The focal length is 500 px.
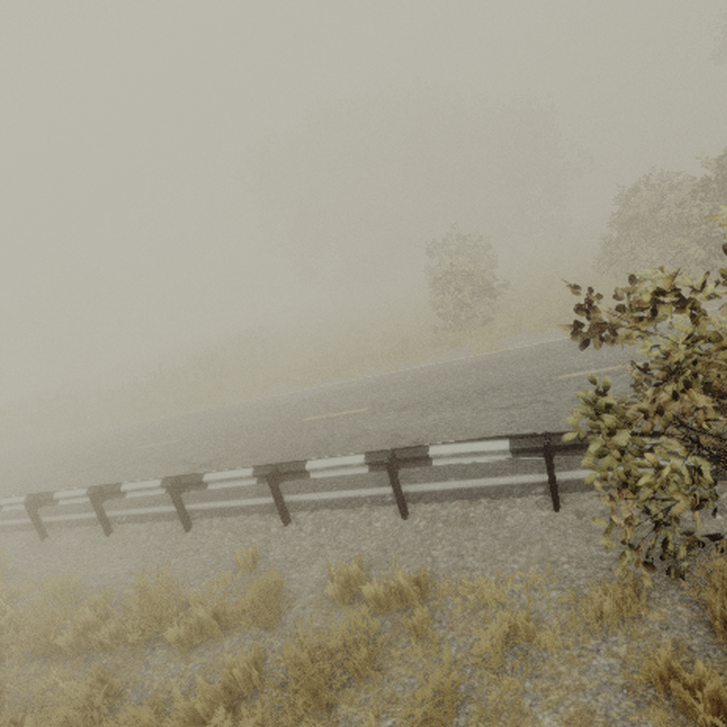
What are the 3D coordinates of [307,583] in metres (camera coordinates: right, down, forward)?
(-0.66, 2.62, 5.91)

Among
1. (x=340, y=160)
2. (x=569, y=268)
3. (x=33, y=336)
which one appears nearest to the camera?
(x=569, y=268)

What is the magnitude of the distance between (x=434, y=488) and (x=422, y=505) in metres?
0.31

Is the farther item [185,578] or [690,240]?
[690,240]

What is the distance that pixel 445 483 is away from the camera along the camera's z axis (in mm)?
6990

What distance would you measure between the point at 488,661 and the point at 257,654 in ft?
7.03

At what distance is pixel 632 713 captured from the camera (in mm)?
3354

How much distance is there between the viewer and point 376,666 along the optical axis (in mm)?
4386

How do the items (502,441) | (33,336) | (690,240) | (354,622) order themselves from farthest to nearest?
(33,336) → (690,240) → (502,441) → (354,622)

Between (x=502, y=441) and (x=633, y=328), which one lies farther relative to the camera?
(x=502, y=441)

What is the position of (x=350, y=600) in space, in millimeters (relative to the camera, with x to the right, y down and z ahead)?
(-144, 2562, 5371)

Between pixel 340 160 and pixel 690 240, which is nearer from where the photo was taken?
pixel 690 240

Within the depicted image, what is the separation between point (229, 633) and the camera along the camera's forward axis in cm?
543

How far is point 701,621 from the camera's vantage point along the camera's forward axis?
388 centimetres

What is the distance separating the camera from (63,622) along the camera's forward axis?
6.69m

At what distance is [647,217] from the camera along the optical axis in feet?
57.4

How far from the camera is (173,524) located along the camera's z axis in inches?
347

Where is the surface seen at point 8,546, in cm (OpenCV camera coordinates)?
(-743, 382, 1039)
